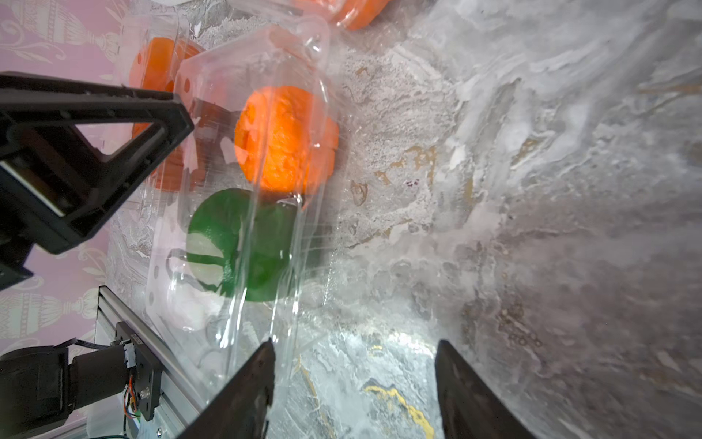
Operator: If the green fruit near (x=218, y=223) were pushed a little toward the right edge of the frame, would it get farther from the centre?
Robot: no
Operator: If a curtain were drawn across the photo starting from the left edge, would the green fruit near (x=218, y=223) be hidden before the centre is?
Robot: yes
